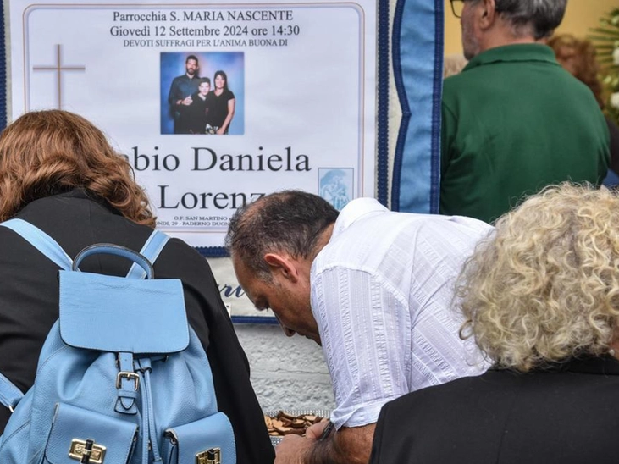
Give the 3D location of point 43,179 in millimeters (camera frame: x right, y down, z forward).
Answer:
(-484, -95, 2020)

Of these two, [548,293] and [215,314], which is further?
[215,314]

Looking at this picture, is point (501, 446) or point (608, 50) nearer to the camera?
point (501, 446)

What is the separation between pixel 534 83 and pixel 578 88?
0.57 ft

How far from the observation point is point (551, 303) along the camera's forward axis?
162cm

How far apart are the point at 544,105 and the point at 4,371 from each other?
2027 mm

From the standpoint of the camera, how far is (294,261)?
246 cm

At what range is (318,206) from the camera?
8.27 feet

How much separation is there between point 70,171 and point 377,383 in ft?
2.33

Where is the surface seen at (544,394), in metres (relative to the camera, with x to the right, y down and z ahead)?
(0.33, 0.23, 1.61)

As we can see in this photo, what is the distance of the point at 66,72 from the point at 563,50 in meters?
2.45

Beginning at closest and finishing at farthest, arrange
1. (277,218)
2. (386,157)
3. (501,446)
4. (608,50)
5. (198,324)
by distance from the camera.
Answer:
(501,446) → (198,324) → (277,218) → (386,157) → (608,50)

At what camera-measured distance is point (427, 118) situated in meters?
2.98

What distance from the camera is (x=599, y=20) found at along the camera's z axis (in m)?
5.15

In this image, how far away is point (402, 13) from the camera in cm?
294

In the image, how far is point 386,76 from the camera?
2.95 meters

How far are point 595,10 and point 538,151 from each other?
2.10 m

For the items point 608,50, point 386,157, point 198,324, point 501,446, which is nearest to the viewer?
point 501,446

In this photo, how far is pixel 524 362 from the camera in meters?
1.62

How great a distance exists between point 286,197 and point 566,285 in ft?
3.32

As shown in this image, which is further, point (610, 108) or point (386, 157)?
point (610, 108)

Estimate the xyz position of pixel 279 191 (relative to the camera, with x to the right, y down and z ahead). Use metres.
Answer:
(-0.07, -0.10, 2.73)

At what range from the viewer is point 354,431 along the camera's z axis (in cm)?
223
